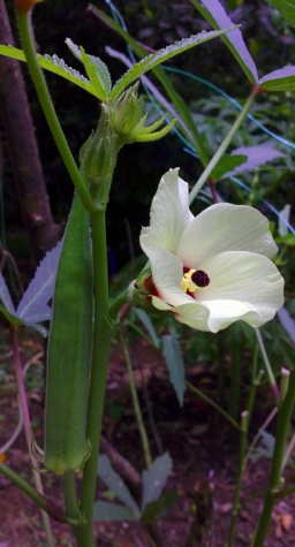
> teleop here, will the okra flower located at (206, 261) fit between the pads at 200 millimeters open?
A) Yes B) No
A) Yes
> How far apart, point to point, are the okra flower located at (206, 261) and the leaf located at (161, 58)?
A) 108 millimeters B) 232 millimeters
A) 108 millimeters
> In this image, is the ridged okra pod located at (69, 350) narrower than 45 millimeters?
A) Yes B) No
A) Yes
> Which of these is closer to the viewer: the hairy stem located at (51, 109) or the okra flower located at (206, 261)?
A) the hairy stem B) the okra flower
A) the hairy stem
> Straight-line distance, the hairy stem located at (51, 109) to the ridged okra pod located at (69, 350)?
A) 1192 millimeters B) 288 millimeters C) 585 millimeters D) 141 millimeters
D) 141 millimeters
> real length of the ridged okra pod located at (69, 350)?
A) 157 millimeters B) 245 millimeters C) 64 millimeters D) 100 millimeters
A) 157 millimeters
